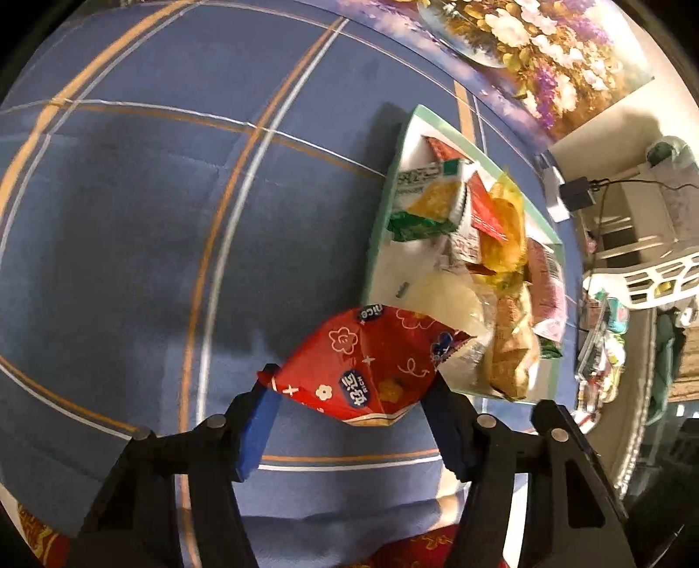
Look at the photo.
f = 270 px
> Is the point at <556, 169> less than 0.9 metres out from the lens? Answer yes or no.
yes
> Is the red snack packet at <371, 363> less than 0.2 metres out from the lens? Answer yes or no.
yes
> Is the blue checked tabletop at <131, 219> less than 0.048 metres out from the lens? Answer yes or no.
no
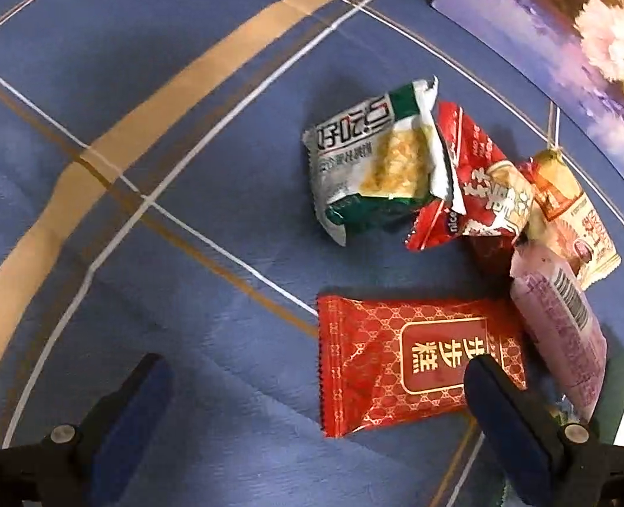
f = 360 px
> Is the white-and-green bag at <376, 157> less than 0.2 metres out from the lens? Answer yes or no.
yes
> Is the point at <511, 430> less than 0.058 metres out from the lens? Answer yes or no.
no
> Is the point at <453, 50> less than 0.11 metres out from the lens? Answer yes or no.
no
